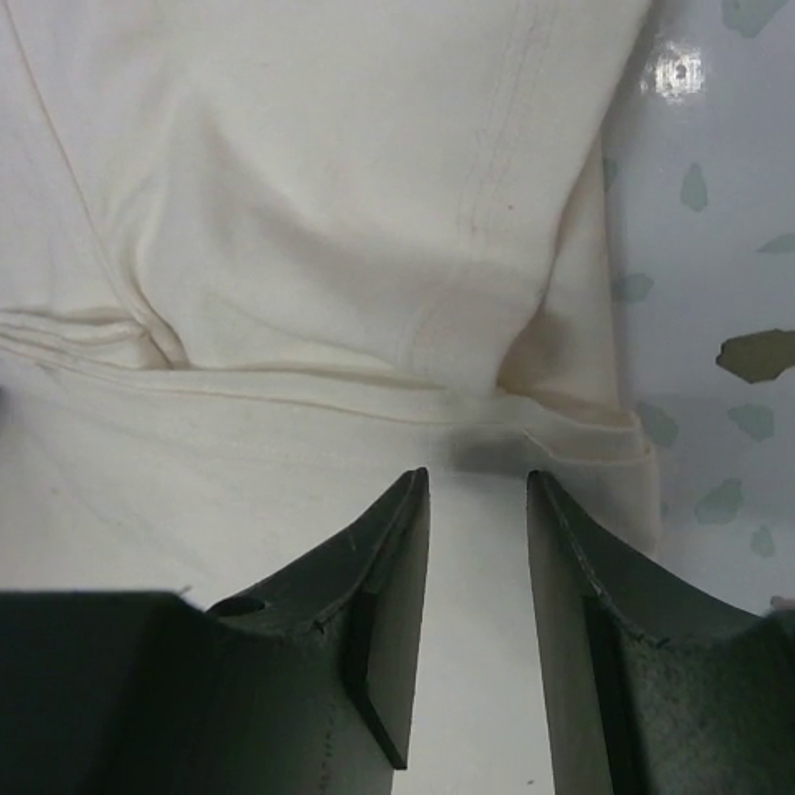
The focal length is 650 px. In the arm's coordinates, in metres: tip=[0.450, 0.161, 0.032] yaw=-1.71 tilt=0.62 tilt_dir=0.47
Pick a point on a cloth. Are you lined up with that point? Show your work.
Cloth: at (275, 264)
Spot straight below the gripper: (493, 465)
Error right in the image ~ -0.054 m
Error up in the image ~ 0.046 m
Image right, in the arm's axes = (cos(yaw), sin(yaw)) = (cos(-1.71), sin(-1.71)) = (-0.139, -0.990)
Image up, in the arm's axes = (-sin(yaw), cos(yaw)) = (0.990, -0.139)
Move = error right * image right + error up * image up = -0.054 * (-0.139, -0.990) + 0.046 * (0.990, -0.139) = (0.053, 0.047) m
Goal = tip + move = (0.450, 0.161) + (0.053, 0.047) = (0.503, 0.208) m
Distance to move = sqrt(0.053**2 + 0.047**2) = 0.071 m
Lined up (within 0.02 m)? 0.071 >= 0.02, so no
